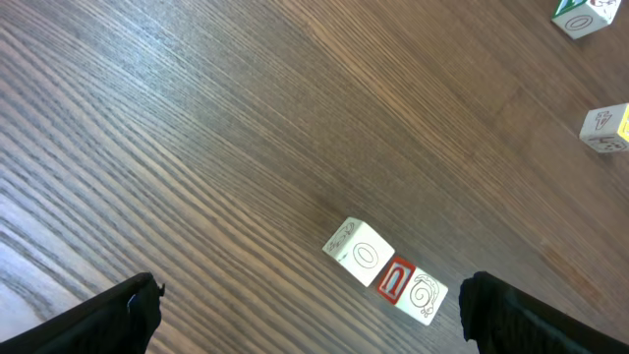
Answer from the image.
The lateral correction needed for the oval-marked cube at (x=582, y=16) is to the right.
The fingertips would draw even with the oval-marked cube at (x=582, y=16) after a forward move of 225 mm.
In image space, the end effector points at the oval-marked cube at (x=582, y=16) after moving up.
